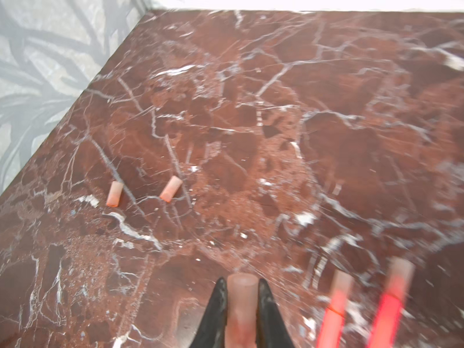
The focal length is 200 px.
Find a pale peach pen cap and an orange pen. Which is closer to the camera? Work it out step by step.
Pale peach pen cap: at (115, 191), depth ≈ 31.1 cm
Orange pen: at (401, 268), depth ≈ 19.0 cm
Comparison: 19.0 < 31.1
Closer: orange pen
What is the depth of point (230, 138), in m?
0.310
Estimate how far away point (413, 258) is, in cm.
19.9
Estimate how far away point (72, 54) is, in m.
0.475
